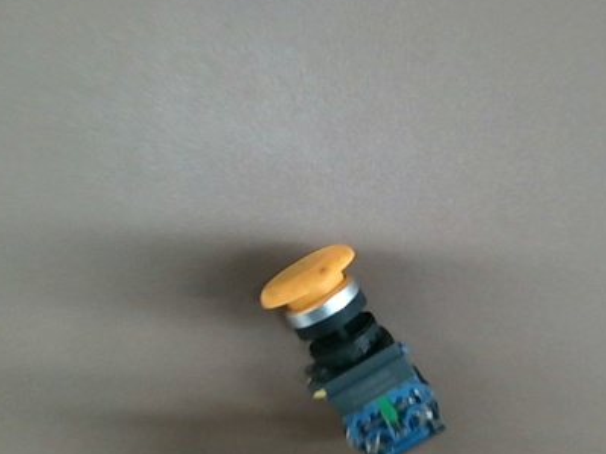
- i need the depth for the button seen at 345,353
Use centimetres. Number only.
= 21.1
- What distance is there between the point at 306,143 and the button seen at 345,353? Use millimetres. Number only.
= 83
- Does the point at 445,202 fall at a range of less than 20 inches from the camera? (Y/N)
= Y
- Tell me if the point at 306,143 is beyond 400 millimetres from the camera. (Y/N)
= N
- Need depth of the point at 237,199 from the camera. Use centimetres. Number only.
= 23.5
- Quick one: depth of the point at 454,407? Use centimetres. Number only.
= 24.2
